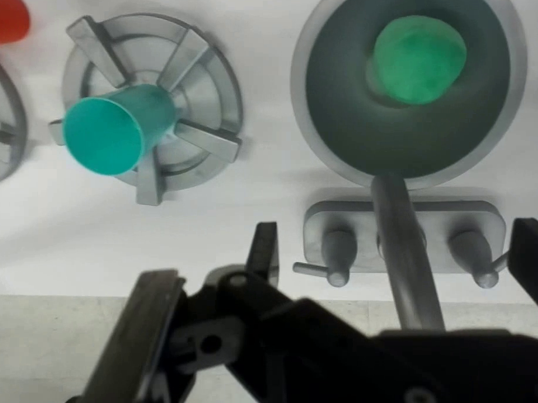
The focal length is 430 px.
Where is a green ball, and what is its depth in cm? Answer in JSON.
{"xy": [419, 59], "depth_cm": 33.6}
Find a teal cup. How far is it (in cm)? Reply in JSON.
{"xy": [120, 128], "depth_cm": 28.2}
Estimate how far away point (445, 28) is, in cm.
33.1
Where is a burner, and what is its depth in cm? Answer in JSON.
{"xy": [202, 92], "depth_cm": 32.4}
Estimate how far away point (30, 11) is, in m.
0.31
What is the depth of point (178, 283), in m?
0.11
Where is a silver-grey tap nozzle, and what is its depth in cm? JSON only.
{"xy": [410, 269], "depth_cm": 21.6}
